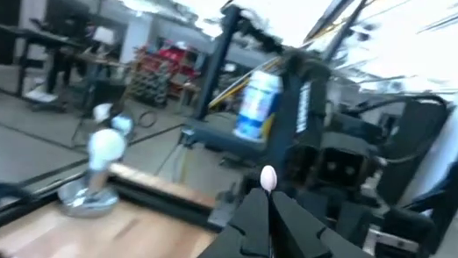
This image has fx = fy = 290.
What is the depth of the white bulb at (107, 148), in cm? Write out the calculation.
Physical size ≈ 6.9 cm
Edges: (107, 129), (107, 168)
Apparent size = 168 − 129 = 39 px
Depth = focal length × physical size / apparent size = 290 × 6.9 / 39 = 51.3 cm
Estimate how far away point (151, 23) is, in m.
4.604
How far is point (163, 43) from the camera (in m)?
4.767
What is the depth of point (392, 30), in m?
3.893
